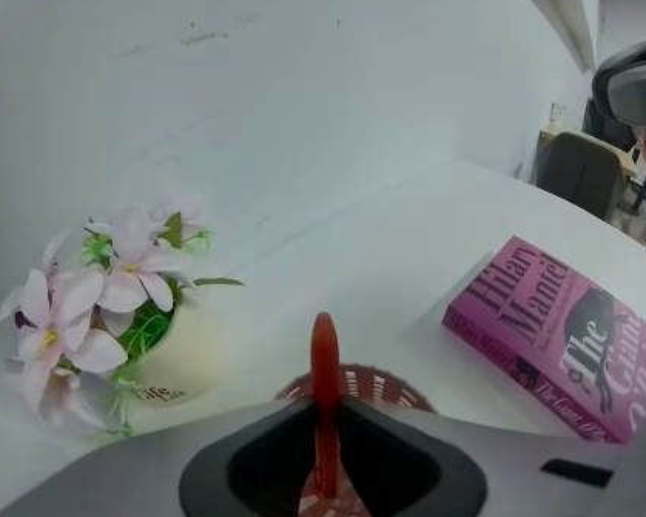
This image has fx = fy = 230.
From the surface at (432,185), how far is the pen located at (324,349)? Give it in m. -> approx. 0.452 m
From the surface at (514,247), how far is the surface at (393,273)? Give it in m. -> approx. 0.151 m
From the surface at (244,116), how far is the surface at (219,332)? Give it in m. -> approx. 0.254 m
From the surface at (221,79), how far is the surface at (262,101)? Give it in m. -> approx. 0.055 m
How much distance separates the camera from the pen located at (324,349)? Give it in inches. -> approx. 3.8 in
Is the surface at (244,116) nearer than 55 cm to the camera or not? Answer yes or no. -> yes
